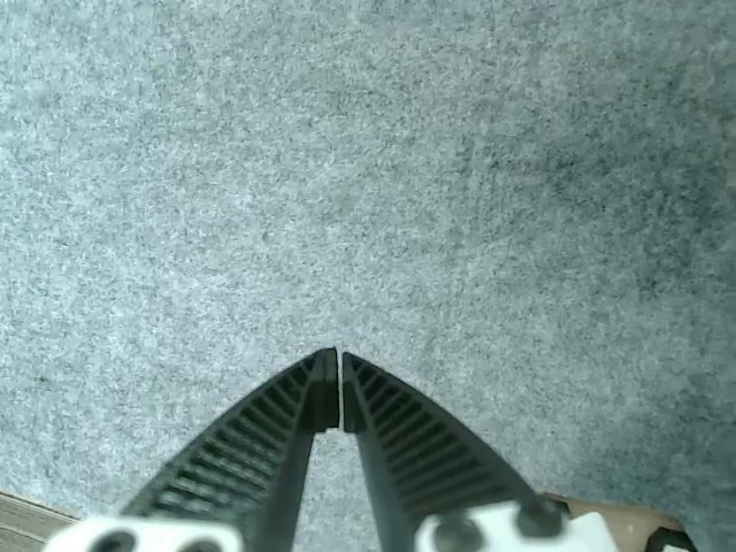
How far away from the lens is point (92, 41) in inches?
10.90

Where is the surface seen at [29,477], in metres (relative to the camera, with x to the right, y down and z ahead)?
(-0.203, 0.121, 0.313)

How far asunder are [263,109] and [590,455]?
0.229m

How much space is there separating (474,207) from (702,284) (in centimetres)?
10.4

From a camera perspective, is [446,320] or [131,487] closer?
[446,320]

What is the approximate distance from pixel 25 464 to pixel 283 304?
195 mm

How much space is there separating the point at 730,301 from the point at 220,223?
24.2 cm

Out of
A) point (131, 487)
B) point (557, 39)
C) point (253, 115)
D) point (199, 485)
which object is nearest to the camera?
point (199, 485)

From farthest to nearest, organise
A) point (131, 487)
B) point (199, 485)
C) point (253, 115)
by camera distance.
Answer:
point (131, 487), point (253, 115), point (199, 485)

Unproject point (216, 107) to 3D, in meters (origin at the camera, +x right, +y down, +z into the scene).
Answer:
(-0.076, -0.087, 0.267)

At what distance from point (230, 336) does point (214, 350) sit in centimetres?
1.2

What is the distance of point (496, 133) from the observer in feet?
0.786

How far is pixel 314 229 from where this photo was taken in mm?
261

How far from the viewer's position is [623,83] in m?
0.227

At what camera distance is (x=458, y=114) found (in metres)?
0.242

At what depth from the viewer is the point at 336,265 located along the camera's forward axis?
0.261 meters

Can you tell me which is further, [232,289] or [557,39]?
[232,289]

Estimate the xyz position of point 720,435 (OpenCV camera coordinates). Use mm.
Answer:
(158, 71, 232)

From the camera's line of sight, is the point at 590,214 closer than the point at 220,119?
Yes

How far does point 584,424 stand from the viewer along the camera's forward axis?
0.242 m

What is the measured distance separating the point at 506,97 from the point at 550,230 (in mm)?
64

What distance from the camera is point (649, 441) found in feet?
0.780

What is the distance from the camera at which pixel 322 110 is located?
25.5cm
